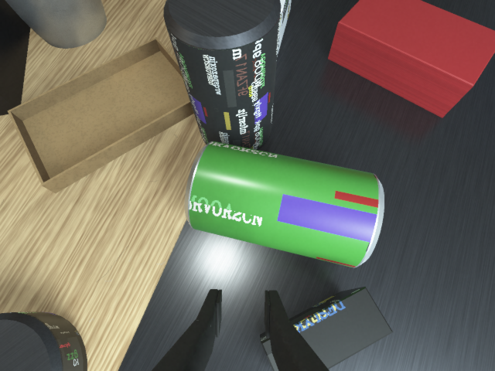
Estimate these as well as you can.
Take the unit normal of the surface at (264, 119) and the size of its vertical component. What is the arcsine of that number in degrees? 0
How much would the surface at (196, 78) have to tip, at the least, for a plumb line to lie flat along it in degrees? 0
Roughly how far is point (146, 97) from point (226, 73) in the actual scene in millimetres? 153
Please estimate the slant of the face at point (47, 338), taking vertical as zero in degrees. 45
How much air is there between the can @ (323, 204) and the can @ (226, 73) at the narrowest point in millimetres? 8
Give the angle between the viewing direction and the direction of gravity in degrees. 23
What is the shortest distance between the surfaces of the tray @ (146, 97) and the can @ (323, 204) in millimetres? 64
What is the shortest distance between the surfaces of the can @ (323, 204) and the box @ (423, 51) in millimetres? 119
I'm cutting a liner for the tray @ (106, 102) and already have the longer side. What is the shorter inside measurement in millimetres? 90
